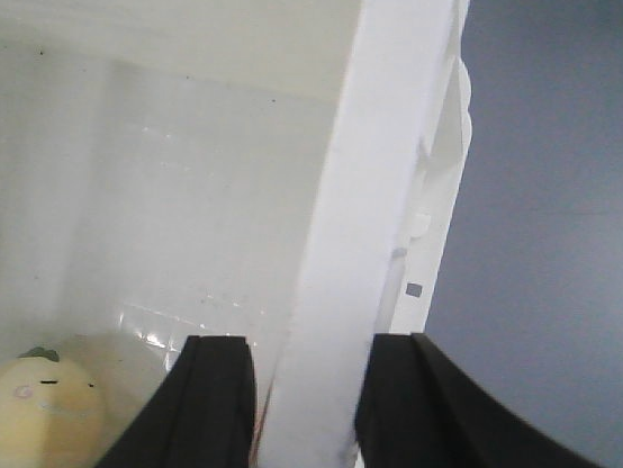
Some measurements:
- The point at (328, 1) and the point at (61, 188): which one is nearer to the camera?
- the point at (328, 1)
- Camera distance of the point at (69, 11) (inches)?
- about 11.7 in
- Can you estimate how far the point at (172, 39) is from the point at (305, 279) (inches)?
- about 9.4 in
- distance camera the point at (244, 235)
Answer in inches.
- about 13.4 in
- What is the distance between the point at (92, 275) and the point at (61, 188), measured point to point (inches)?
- about 2.4 in
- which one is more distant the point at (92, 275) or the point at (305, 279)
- the point at (92, 275)
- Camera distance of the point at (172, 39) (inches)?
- about 11.6 in
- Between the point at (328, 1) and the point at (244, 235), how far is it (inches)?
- about 6.8 in
